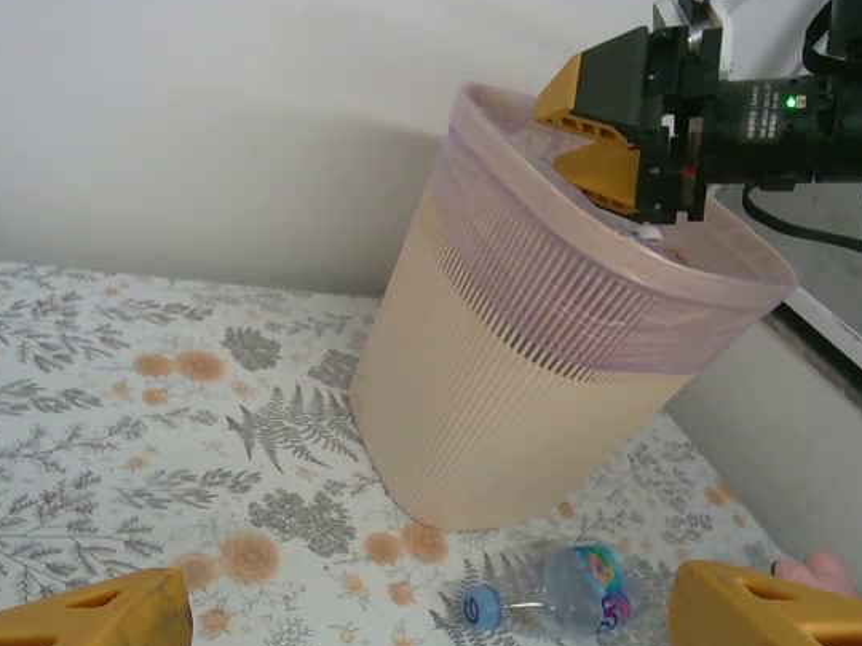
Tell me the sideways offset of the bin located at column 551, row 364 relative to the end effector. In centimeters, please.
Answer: Right: 8.3 centimeters
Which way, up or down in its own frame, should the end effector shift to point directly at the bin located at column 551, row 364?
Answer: Down
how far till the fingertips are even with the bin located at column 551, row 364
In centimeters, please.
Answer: About 30.4 centimeters
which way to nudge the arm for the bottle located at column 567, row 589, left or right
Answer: Right
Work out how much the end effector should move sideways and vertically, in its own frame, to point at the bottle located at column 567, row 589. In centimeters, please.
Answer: Right: 11.6 centimeters, down: 30.7 centimeters
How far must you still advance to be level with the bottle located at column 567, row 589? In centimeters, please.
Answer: About 30.7 centimeters
